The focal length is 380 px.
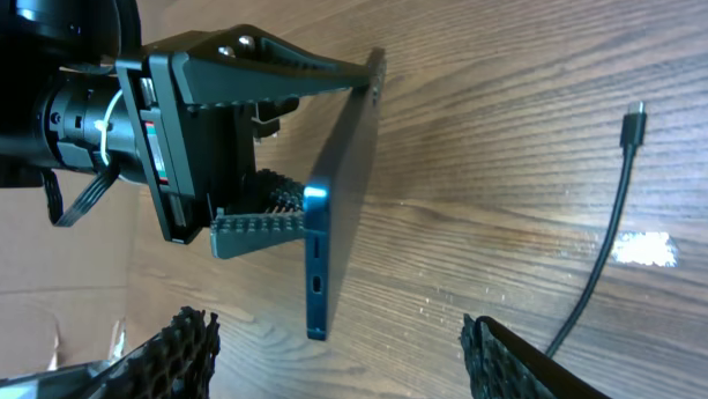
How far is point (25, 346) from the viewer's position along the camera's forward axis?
66.5 centimetres

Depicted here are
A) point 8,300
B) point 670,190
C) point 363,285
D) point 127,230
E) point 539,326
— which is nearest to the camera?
point 670,190

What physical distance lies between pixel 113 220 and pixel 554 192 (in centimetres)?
81.7

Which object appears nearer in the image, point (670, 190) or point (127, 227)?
point (670, 190)

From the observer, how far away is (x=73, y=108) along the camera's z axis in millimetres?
182

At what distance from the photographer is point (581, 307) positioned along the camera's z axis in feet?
0.814

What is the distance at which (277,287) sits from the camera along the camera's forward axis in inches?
17.97

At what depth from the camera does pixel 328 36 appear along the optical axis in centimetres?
43.6

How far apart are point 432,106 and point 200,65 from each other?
0.761 ft

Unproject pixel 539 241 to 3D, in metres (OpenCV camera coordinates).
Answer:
(0.132, 0.030, 0.269)

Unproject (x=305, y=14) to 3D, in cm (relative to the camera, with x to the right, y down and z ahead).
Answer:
(-6.1, -23.3, 46.8)

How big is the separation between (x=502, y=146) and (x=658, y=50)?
0.352ft

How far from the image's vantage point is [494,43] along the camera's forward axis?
11.93 inches

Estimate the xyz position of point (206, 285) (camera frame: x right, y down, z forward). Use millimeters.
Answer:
(-226, 131, 569)

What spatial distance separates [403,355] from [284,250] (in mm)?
192

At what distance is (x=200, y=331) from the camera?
3.25 inches

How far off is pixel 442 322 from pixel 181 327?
0.879ft

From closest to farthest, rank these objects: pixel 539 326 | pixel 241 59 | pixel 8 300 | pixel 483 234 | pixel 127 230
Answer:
pixel 241 59 < pixel 539 326 < pixel 483 234 < pixel 8 300 < pixel 127 230

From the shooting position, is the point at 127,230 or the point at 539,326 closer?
the point at 539,326

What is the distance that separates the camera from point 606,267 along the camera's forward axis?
0.242m

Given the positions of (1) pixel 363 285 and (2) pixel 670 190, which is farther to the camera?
(1) pixel 363 285

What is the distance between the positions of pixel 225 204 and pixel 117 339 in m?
0.756

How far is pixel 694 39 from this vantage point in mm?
223
